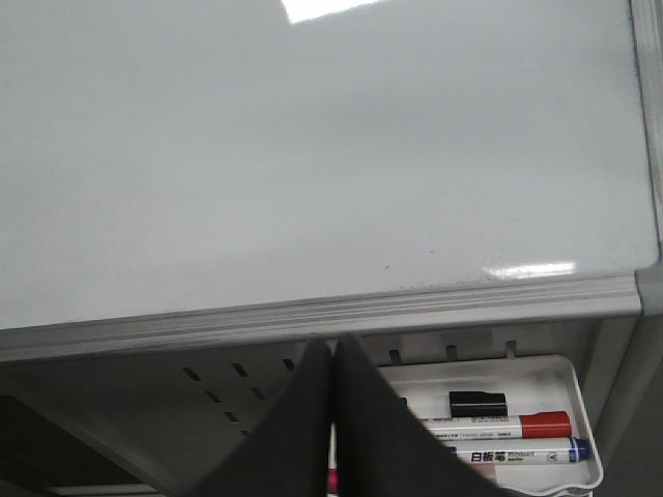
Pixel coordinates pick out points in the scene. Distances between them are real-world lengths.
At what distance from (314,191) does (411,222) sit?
5.0 cm

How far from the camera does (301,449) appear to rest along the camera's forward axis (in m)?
0.071

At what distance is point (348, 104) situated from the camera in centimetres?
24.5

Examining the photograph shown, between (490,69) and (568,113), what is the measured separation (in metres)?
0.039

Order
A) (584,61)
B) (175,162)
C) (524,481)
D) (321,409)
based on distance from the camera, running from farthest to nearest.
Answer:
1. (524,481)
2. (175,162)
3. (584,61)
4. (321,409)

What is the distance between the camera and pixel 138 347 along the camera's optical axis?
263mm

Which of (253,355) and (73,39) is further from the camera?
(253,355)

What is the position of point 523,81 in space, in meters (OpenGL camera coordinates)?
(0.085, 0.070, -0.230)

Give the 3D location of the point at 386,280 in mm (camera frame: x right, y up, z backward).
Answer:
(25, -20, -243)

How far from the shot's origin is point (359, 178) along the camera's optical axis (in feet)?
0.804

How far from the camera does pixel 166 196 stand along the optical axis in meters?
0.260

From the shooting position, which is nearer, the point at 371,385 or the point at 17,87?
the point at 371,385

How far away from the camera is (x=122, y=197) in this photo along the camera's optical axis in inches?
10.36

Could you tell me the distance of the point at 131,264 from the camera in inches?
10.42

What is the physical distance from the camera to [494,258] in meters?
0.234

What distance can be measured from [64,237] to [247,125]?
4.48 inches

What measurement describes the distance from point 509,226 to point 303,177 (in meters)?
0.100

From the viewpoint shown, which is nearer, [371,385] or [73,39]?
[371,385]

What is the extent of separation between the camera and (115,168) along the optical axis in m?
0.263

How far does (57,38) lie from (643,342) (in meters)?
0.375

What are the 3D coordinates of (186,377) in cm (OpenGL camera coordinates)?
(-11.3, -10.7, -38.9)

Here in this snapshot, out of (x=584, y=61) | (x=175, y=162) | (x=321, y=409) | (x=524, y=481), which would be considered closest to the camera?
(x=321, y=409)

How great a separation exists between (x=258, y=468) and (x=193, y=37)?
0.768ft
